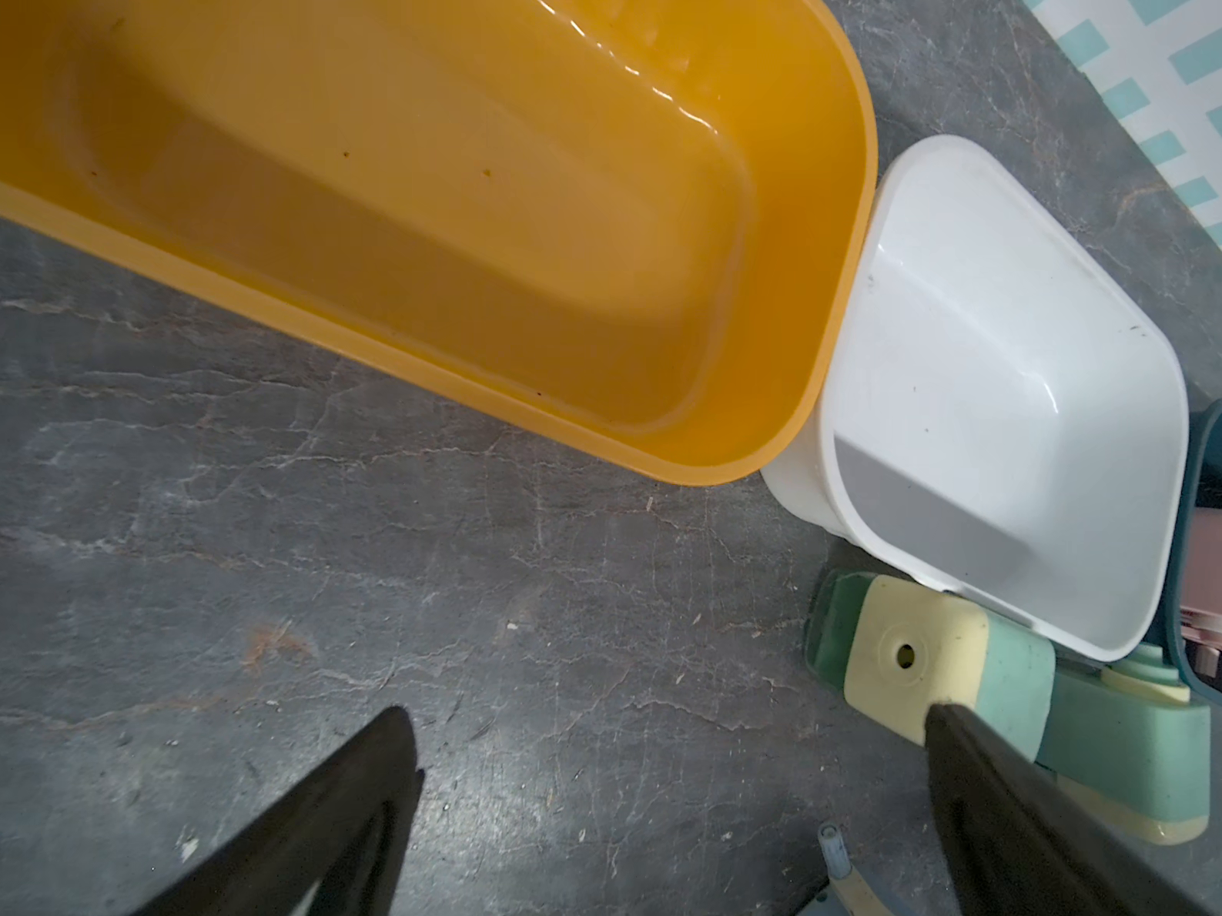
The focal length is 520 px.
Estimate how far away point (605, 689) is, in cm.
21.0
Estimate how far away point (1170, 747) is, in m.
0.253
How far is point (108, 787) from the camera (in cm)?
14.7
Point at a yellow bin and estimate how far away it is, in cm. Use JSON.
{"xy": [543, 203], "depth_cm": 19.7}
